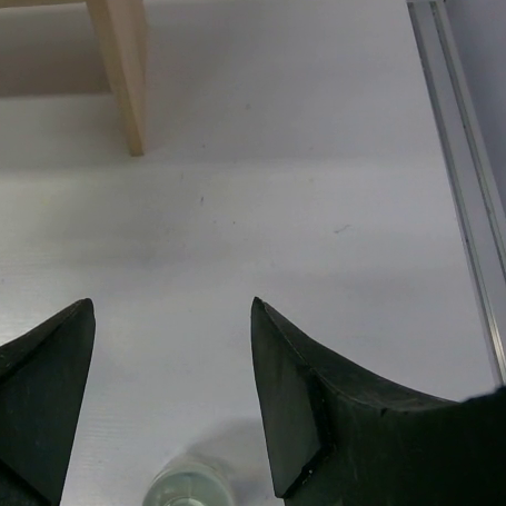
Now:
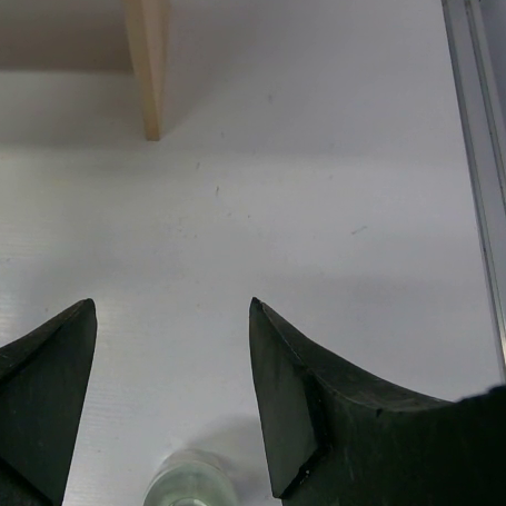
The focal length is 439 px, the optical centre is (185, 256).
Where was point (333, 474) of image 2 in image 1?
on the gripper
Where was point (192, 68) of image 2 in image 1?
[171, 84]
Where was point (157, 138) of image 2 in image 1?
[140, 153]
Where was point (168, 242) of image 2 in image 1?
[157, 253]
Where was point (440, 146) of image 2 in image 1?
[416, 142]
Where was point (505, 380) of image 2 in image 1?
[496, 366]
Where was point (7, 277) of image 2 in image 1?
[2, 297]
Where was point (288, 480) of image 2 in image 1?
on the gripper
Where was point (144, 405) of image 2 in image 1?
[142, 414]
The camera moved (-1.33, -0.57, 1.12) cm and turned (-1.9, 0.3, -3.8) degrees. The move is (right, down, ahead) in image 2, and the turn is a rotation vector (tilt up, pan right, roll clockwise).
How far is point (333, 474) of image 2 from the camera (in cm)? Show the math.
Same point in image 1: it moves with the camera, so can't triangulate
Depth by eye ≈ 6.1 cm
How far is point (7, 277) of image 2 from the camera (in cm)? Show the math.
Same point in image 1: (2, 297)
Lens distortion: small
Without the rotation = (2, 297) rotated by (1.9, -0.3, 3.8) degrees = (-2, 270)
Shift in x = -2 − 7 = -9 px, too small to triangulate
Depth by eye ≈ 43.8 cm
